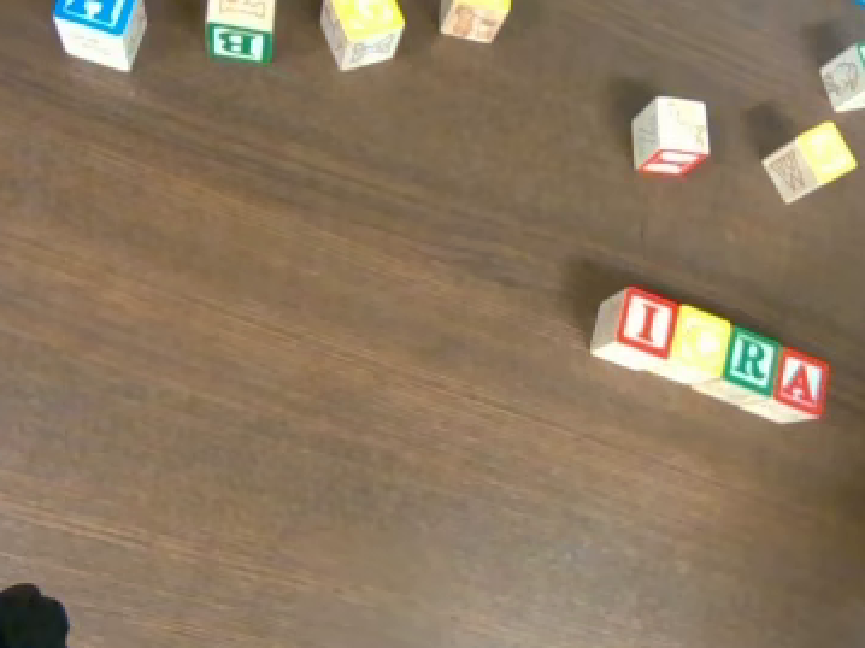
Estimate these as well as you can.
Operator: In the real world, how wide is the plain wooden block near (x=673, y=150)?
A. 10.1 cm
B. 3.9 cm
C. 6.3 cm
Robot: B
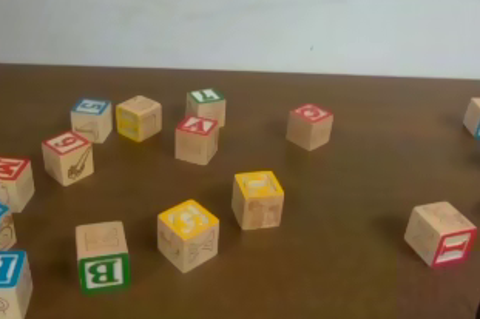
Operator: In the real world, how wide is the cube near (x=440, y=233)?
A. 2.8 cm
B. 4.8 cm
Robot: B
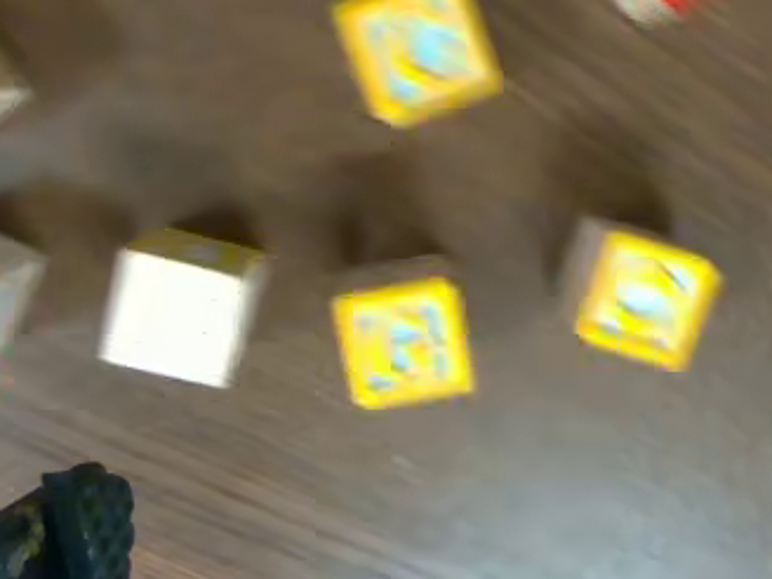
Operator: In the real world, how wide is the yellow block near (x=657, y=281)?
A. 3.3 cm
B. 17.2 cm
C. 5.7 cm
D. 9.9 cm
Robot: A
